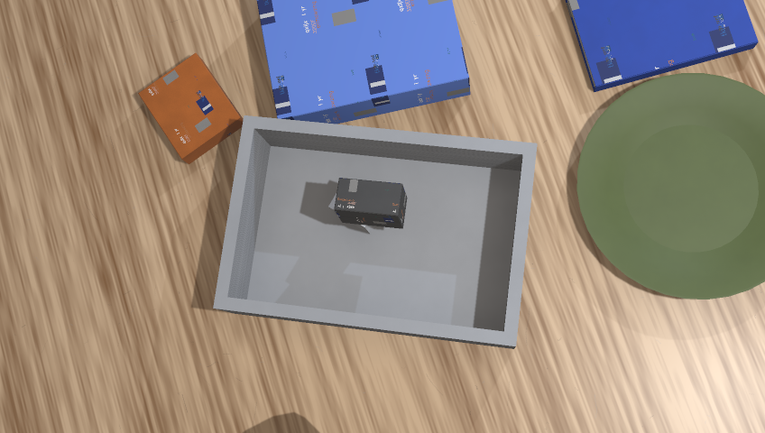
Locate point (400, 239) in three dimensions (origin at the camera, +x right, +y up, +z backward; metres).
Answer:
(0.019, -0.025, -0.959)

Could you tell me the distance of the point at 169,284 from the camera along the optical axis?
0.98 m

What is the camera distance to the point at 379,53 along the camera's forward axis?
3.087 ft

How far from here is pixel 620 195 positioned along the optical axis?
938 millimetres

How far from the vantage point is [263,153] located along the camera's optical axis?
0.97 metres

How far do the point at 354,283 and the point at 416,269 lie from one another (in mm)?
67

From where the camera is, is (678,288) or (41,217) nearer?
(678,288)

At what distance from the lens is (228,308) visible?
0.89 meters

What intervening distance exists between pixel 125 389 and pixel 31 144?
11.93 inches

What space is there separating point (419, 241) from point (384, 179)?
7.8 cm

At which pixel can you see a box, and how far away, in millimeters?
(191,108), 988 millimeters

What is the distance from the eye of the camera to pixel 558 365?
0.92m

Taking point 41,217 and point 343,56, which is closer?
point 343,56

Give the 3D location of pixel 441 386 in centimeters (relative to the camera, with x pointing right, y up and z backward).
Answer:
(6.1, -17.6, -93.0)

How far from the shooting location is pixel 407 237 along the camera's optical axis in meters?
0.96

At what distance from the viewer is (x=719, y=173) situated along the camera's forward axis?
3.055ft

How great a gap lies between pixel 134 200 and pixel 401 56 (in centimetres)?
33.9
